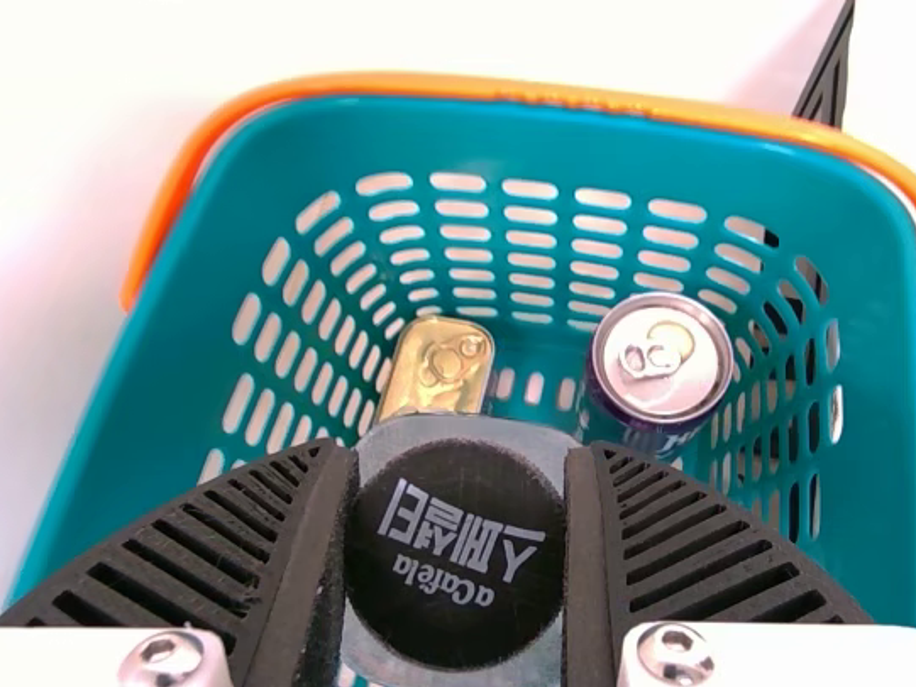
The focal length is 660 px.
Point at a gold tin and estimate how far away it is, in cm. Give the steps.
Location: (442, 362)
Edges: (394, 364), (484, 387)
Span in pixels = sqrt((484 - 394)^2 + (387 - 364)^2) = 93 px
Real span: about 5.3 cm
Depth = focal length * real span / span in pixels = 660 * 5.3 / 93 = 37.6 cm
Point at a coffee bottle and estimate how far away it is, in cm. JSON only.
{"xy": [456, 549], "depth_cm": 11.0}
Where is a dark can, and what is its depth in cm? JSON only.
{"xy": [662, 359], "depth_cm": 25.8}
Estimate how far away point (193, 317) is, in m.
0.242
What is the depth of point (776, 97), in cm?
38.1
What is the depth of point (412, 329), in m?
0.384
